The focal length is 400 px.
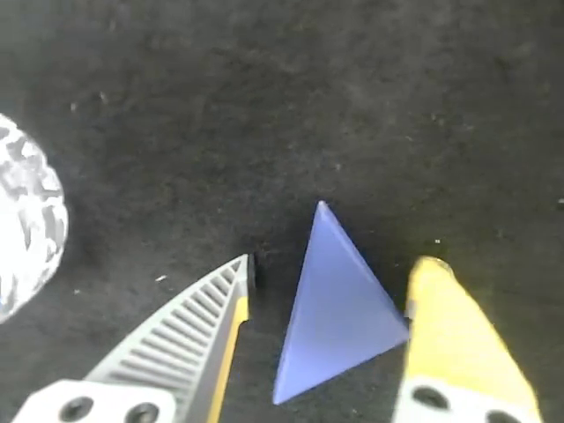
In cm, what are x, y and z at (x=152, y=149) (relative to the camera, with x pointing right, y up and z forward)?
(-3.1, 1.5, 10.5)

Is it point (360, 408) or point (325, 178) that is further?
point (360, 408)

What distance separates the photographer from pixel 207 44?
0.096m

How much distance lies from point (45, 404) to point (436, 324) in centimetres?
8.2

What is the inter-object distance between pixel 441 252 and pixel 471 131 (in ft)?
0.112

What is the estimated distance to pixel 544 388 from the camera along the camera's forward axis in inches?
5.14

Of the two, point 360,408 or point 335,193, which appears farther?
point 360,408

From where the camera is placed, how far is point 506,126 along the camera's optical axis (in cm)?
10.1

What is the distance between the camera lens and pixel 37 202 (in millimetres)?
96

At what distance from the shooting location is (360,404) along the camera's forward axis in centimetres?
13.4

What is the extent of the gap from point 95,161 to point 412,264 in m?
0.092

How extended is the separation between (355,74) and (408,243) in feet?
0.160

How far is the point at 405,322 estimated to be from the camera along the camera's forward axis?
0.118 m

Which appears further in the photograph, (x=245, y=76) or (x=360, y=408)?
(x=360, y=408)

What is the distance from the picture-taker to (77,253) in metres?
0.116

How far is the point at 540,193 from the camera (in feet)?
0.352

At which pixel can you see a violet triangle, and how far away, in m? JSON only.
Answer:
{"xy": [339, 309], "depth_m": 0.117}

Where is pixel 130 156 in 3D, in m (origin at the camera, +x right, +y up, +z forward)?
(-0.037, 0.013, 0.106)
